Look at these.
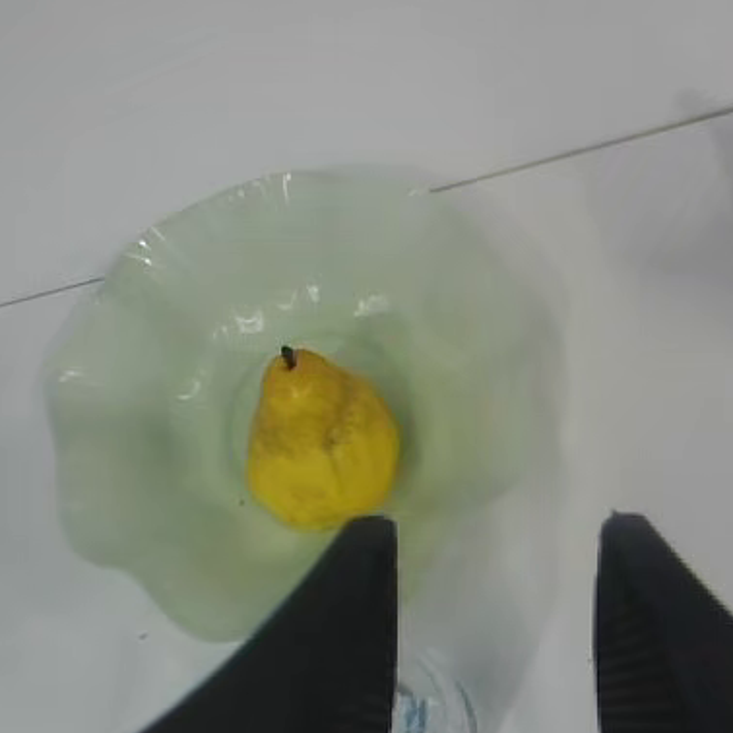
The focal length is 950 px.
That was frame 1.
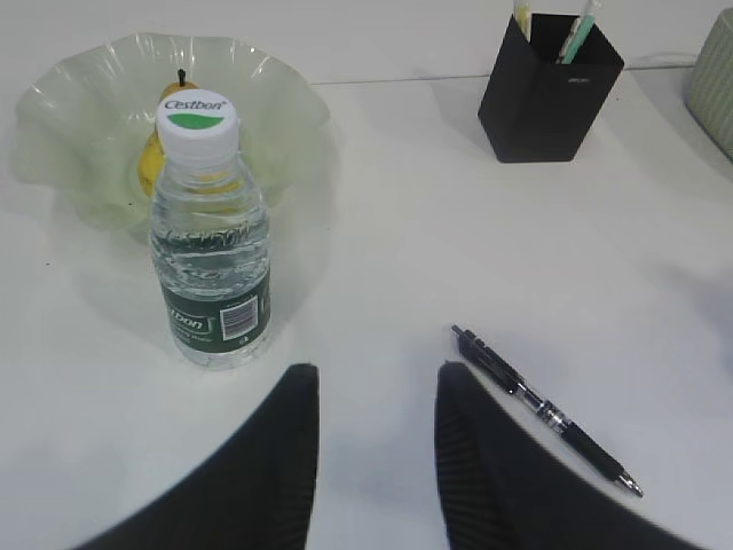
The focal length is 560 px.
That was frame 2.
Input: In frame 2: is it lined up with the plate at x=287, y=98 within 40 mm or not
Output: no
